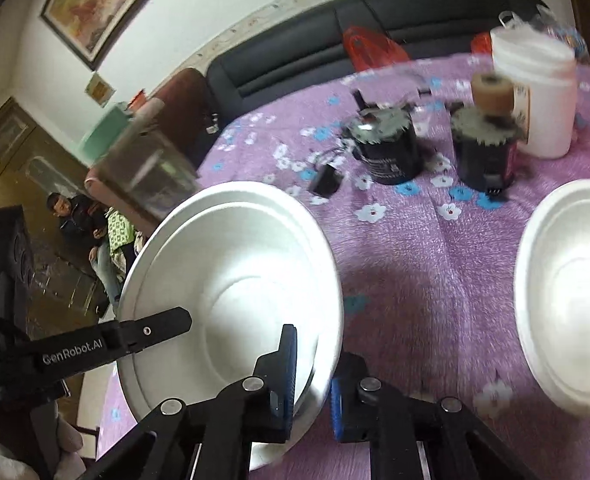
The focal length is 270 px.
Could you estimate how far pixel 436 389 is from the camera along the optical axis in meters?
0.126

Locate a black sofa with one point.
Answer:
(313, 45)

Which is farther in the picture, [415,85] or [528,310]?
[415,85]

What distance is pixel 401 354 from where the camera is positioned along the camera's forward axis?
0.151 metres

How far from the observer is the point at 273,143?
384mm

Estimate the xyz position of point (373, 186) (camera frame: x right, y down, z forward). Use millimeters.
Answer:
(74, -52, 242)

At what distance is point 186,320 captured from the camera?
15.8cm

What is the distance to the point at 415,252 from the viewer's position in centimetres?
18.3

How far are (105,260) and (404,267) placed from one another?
221.8 centimetres

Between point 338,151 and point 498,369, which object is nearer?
point 498,369

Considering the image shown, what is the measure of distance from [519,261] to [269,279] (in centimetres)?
14.2

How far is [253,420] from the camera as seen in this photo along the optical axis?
0.207 ft

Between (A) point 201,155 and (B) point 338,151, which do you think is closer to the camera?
(B) point 338,151

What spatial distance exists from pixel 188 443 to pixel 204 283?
0.121 m

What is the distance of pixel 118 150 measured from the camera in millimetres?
224

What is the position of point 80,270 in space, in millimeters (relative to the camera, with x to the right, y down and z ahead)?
(-2392, 272, 2228)

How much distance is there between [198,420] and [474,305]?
16.6 cm

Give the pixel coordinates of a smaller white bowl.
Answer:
(585, 297)

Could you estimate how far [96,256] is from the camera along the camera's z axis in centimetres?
176.4

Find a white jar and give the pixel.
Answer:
[533,94]
